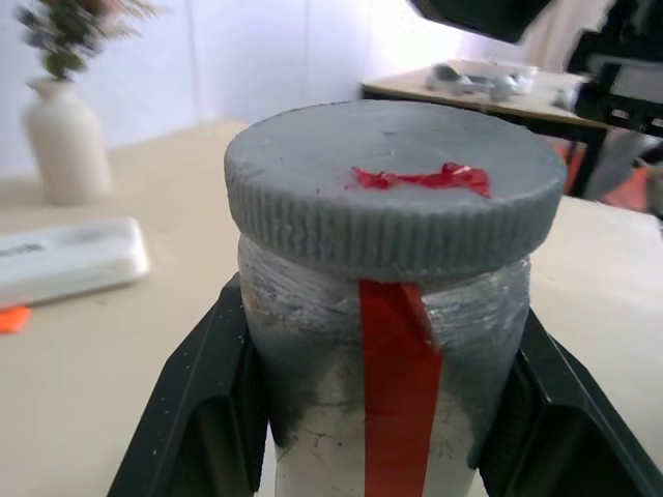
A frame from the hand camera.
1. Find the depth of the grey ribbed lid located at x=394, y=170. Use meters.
0.057
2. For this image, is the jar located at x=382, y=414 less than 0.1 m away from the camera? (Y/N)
Y
